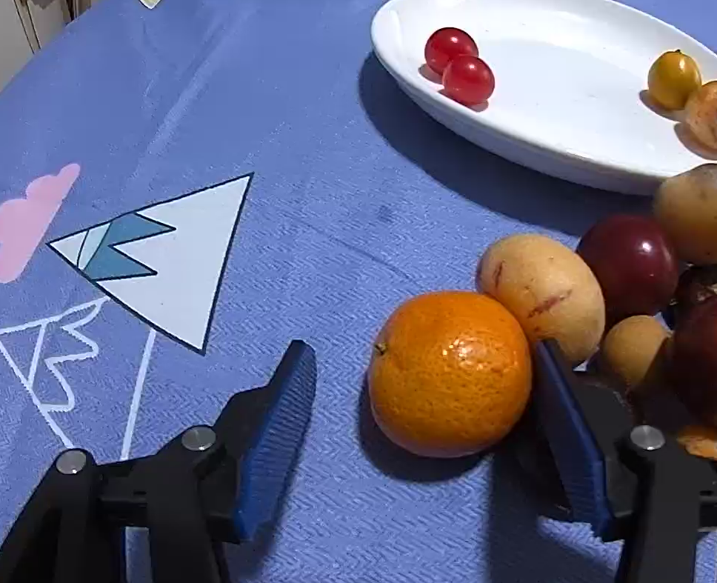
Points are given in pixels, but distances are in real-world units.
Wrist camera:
I want to know how far the point at (666, 336) is from the point at (445, 424). Reply in plain English.
Answer:
About 0.079 m, straight-line.
How much further from the camera does the point at (151, 415) appear to be than the point at (467, 526)? Reply in plain English.
Answer:
Just about 0.024 m.
Out of the point at (666, 336) and the point at (124, 152), which one is the farther away? Reply in plain English.
Answer:
It would be the point at (124, 152).
How far are the point at (151, 415) and the point at (508, 541) from each other? Reply in plain English.
Answer:
I'd say 0.121 m.
